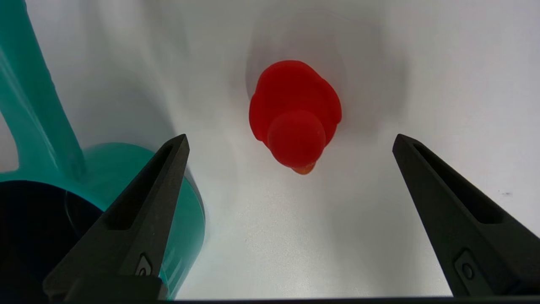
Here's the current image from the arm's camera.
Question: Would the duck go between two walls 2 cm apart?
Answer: no

